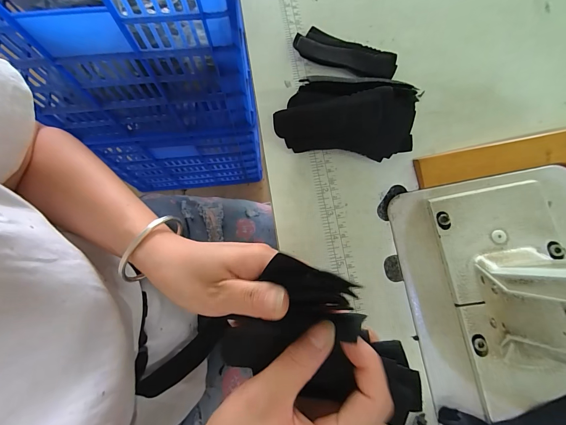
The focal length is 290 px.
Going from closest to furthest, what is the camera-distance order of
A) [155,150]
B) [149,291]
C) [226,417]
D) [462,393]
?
[226,417]
[462,393]
[149,291]
[155,150]

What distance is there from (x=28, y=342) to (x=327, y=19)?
0.408 meters

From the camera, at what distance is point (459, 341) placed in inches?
10.55

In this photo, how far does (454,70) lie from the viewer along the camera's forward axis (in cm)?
33.4

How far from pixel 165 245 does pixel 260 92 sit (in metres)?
0.206

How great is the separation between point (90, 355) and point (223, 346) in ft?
0.318

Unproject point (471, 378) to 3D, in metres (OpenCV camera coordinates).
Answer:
(0.166, 0.147, 0.259)

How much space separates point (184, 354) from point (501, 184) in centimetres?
38.2

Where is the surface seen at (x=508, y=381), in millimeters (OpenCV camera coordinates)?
(190, 142, 248)

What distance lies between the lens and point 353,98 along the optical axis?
0.272 m

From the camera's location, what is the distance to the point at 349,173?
0.309 meters

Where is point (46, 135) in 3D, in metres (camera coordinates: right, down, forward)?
(-0.236, -0.077, 0.294)

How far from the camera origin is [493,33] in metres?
0.343

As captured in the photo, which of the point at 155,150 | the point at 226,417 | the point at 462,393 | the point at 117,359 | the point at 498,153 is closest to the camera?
the point at 226,417

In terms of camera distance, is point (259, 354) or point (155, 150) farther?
point (155, 150)

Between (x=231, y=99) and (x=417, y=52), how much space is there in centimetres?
37.7

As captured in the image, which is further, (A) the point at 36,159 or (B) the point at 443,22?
(B) the point at 443,22

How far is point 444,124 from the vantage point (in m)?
0.321

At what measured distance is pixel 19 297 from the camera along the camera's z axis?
0.583ft

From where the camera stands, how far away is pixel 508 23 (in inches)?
13.65

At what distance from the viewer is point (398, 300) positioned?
282 mm

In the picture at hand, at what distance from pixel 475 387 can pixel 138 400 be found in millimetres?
332
